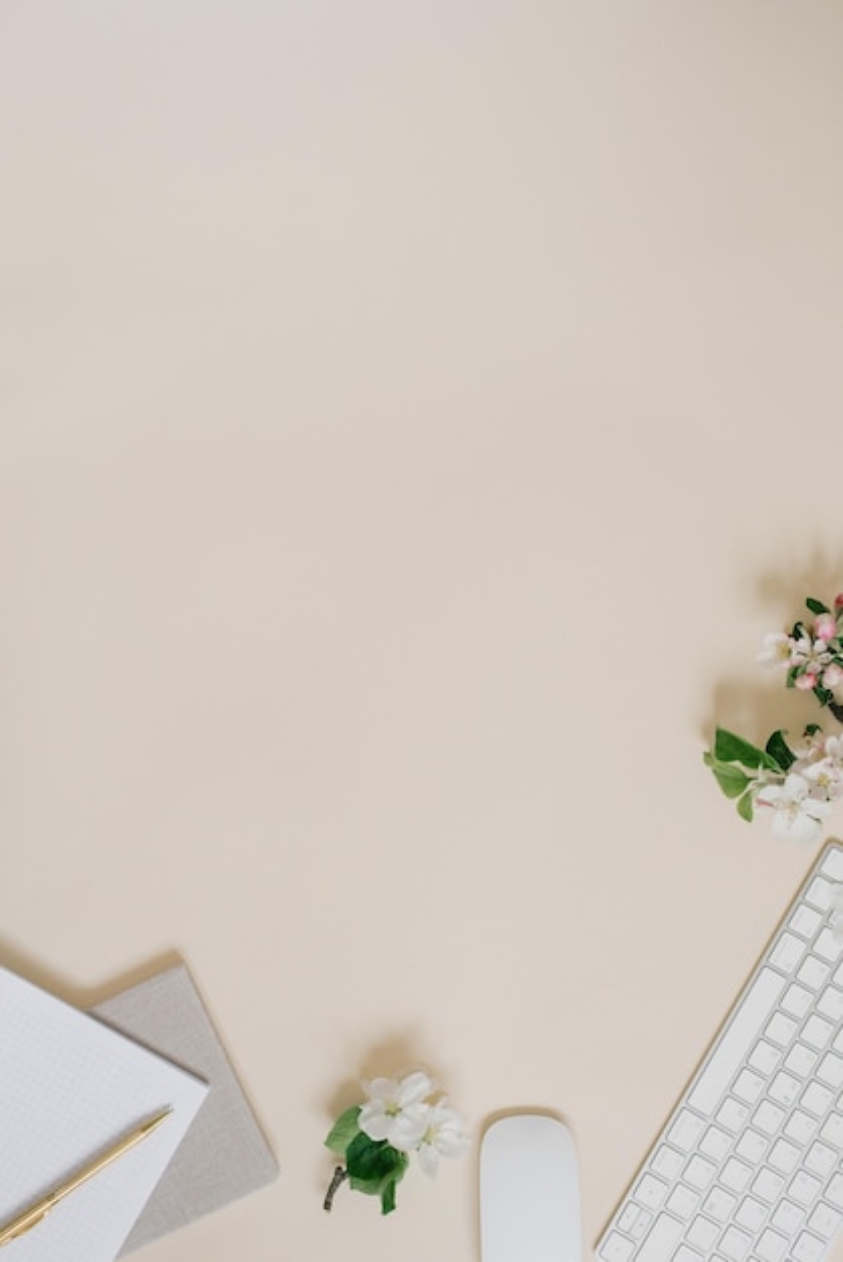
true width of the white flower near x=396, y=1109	40 millimetres
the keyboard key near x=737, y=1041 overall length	90 millimetres
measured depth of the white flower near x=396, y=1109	991 millimetres
